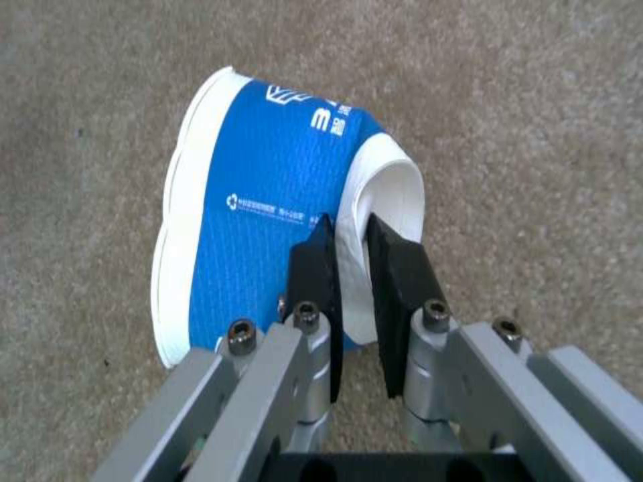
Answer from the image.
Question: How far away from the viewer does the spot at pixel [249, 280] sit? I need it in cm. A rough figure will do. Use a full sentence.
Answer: The depth of the spot at pixel [249, 280] is 15 cm.

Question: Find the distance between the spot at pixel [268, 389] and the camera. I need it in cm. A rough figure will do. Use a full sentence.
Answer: From the look of it, the spot at pixel [268, 389] is 6 cm from the camera.

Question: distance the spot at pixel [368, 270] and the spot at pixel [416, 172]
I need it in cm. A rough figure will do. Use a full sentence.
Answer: Taking depth into account, the spot at pixel [368, 270] and the spot at pixel [416, 172] are 4 cm apart.

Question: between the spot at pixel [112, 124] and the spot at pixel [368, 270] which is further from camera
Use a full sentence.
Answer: Checking the spot at pixel [112, 124] against the spot at pixel [368, 270], the farther from the camera turns out to be the spot at pixel [112, 124].

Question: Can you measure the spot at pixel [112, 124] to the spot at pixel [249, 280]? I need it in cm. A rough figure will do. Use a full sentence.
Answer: Taking depth into account, the spot at pixel [112, 124] and the spot at pixel [249, 280] are 19 cm apart.

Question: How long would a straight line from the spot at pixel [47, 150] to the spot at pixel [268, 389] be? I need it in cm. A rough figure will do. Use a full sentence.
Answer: The estimated distance from the spot at pixel [268, 389] to the spot at pixel [47, 150] is 30 cm.

